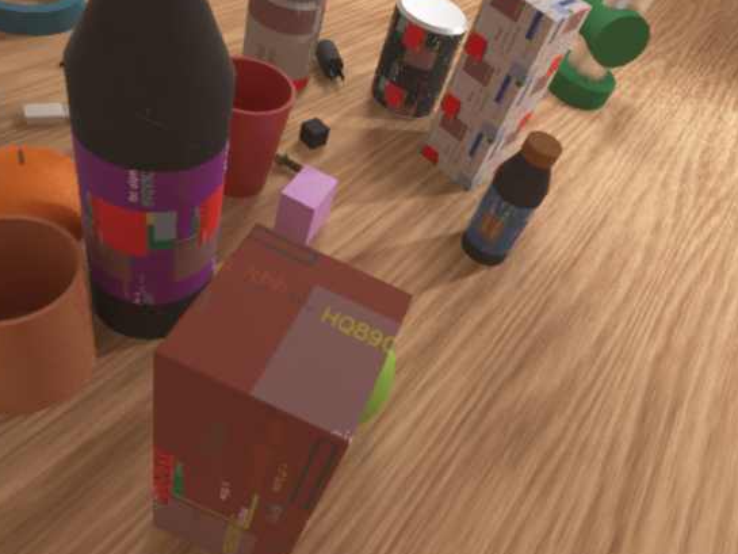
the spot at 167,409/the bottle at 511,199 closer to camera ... The spot at 167,409
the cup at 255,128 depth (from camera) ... 444 mm
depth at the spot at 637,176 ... 691 mm
